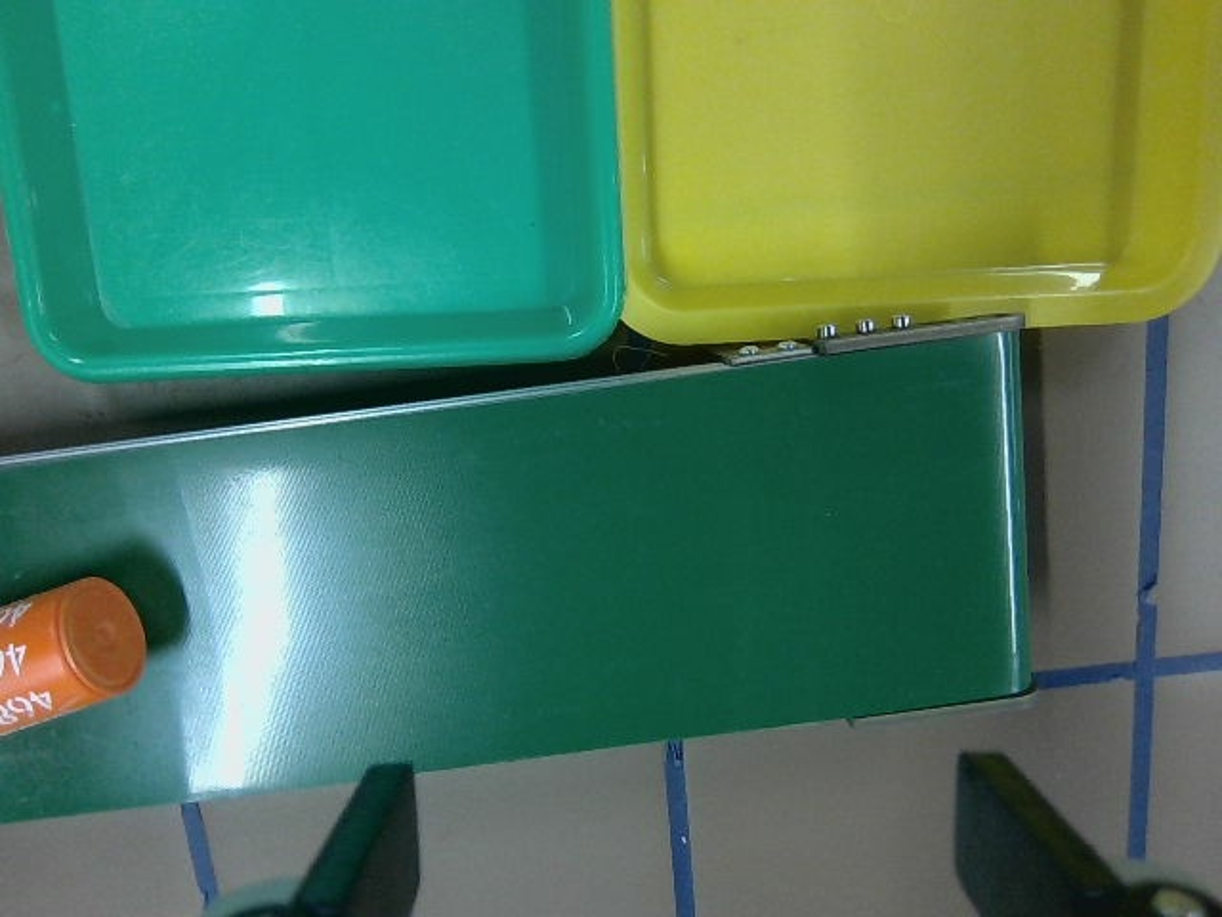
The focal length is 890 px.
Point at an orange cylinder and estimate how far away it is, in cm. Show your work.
Location: (73, 639)
Edge pixels: (42, 593), (80, 707)
Apparent size = sqrt((80 - 42)^2 + (707 - 593)^2) = 120 px
Physical size: about 4.5 cm
Distance = focal length * physical size / apparent size = 890 * 4.5 / 120 = 33.4 cm
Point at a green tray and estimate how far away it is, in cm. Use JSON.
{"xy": [252, 186], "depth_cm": 38.1}
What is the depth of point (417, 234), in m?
0.385
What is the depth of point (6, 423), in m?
0.403
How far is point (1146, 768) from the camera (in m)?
0.454
